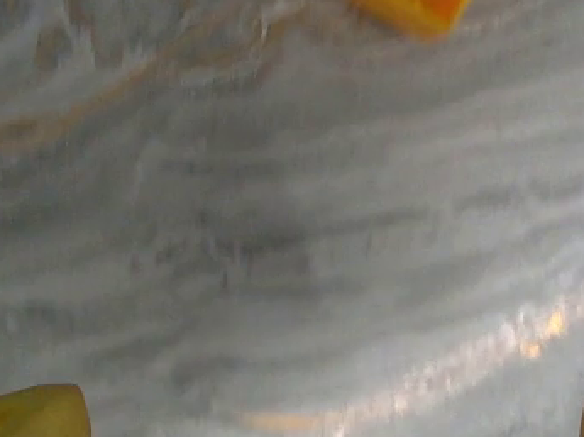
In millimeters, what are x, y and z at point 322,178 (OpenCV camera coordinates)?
(6, -8, 138)

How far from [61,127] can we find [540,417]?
12.1 cm

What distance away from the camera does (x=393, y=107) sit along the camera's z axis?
0.137 metres

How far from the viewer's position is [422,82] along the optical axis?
13.6cm

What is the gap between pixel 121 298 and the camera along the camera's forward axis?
0.460 ft

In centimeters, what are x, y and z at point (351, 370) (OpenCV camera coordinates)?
(1.3, 3.2, 14.5)

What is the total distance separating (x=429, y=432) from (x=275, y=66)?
86 mm

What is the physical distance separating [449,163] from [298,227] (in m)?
0.035

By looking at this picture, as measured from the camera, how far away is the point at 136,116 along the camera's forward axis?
13.5cm

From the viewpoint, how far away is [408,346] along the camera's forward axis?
145 millimetres

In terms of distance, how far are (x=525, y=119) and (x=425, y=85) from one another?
2.3cm

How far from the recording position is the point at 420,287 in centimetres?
14.3

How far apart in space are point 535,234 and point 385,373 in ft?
0.146

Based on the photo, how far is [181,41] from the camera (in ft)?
0.435

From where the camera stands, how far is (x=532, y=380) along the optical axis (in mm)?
148

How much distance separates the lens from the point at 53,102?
0.133m

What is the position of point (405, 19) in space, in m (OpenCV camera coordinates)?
(0.022, -0.038, 0.123)

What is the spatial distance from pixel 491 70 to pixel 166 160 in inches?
2.76
